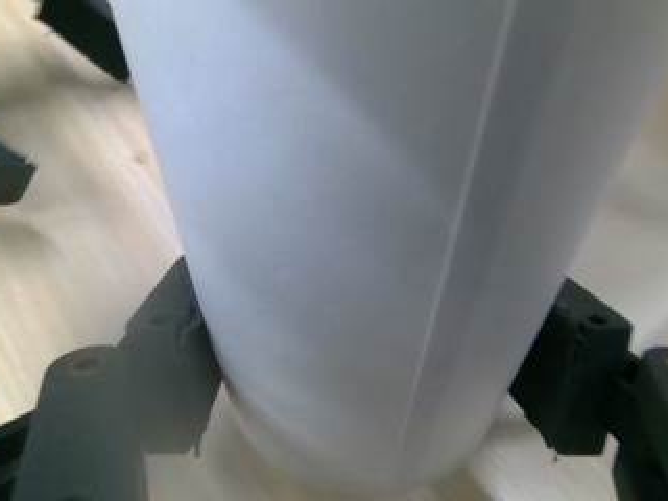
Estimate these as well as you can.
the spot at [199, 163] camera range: 48 mm
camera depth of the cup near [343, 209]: 44 mm
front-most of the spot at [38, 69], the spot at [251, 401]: the spot at [251, 401]
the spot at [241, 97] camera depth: 40 mm
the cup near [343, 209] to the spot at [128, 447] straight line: 36 mm
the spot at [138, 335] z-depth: 69 mm
